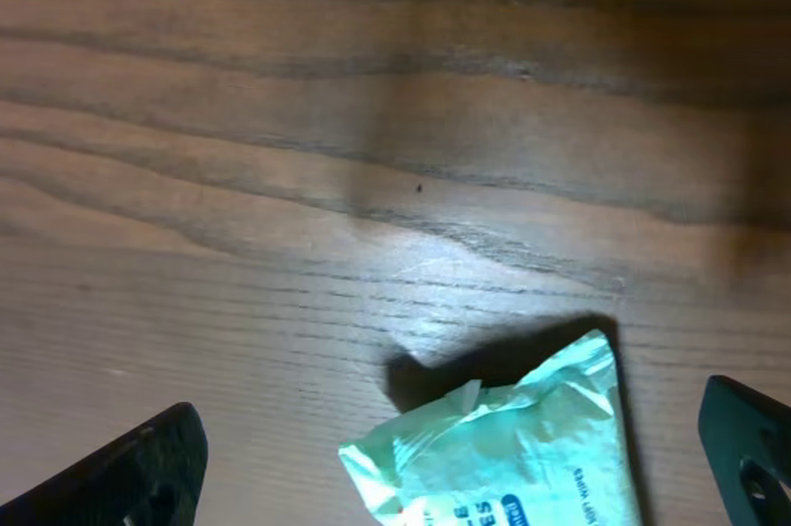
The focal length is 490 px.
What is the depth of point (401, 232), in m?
0.128
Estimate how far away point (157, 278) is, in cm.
15.4
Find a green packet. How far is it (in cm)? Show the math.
Location: (504, 456)
Edge pixels: (348, 470), (621, 426)
Span in the image = √((621 − 348)² + (470 − 426)²) = 277 px
True span ≈ 7.4 cm
Depth = focal length × true span / span in the image = 490 × 7.4 / 277 = 13.1 cm
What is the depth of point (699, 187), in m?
0.108
